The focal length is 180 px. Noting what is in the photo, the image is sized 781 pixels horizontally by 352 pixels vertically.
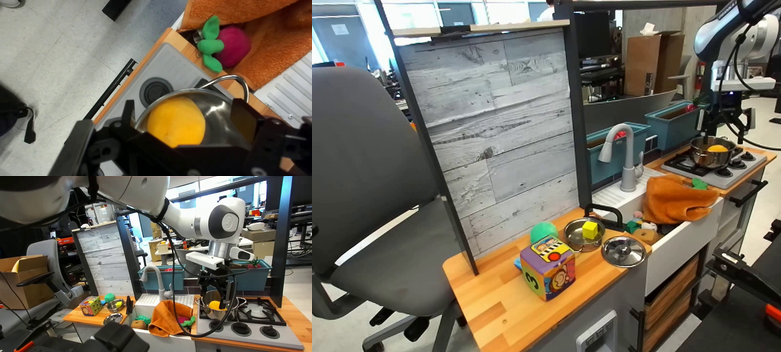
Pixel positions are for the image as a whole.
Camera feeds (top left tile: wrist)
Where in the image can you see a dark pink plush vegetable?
(234,46)

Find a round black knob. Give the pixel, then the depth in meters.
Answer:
[157,91], 0.249 meters

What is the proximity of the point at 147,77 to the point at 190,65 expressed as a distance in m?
0.06

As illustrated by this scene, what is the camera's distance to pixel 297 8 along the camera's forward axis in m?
0.24

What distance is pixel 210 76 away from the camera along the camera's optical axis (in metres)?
0.26

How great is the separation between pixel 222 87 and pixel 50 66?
797mm

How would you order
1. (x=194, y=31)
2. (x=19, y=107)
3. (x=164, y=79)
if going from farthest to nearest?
(x=19, y=107) > (x=194, y=31) > (x=164, y=79)

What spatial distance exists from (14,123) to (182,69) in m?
0.83

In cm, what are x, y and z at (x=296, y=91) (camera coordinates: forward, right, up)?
(26.2, 20.6, -0.4)

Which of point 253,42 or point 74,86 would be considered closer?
point 253,42

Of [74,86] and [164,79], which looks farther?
[74,86]

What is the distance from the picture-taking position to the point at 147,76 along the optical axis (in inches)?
10.00

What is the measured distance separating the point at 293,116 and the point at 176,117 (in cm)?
19.9

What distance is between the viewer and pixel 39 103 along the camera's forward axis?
0.81 metres

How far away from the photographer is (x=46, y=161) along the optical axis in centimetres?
83.0

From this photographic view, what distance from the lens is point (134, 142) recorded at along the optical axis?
0.09 metres

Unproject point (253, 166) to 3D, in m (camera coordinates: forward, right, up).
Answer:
(0.072, 0.040, -0.031)

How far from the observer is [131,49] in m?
0.80

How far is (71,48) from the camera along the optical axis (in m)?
0.80

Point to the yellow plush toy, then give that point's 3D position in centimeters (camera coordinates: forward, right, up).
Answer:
(175, 120), at (18.2, 2.1, -3.3)
